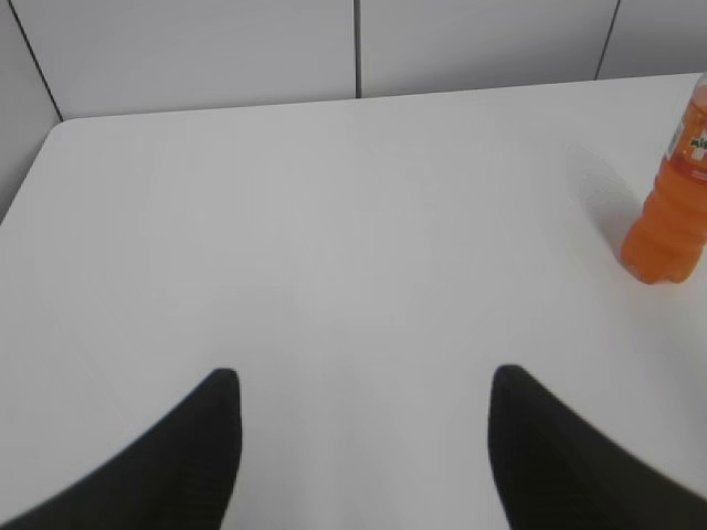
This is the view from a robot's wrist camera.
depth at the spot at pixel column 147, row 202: 0.581 m
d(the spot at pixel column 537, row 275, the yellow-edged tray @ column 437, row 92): yellow-edged tray not visible
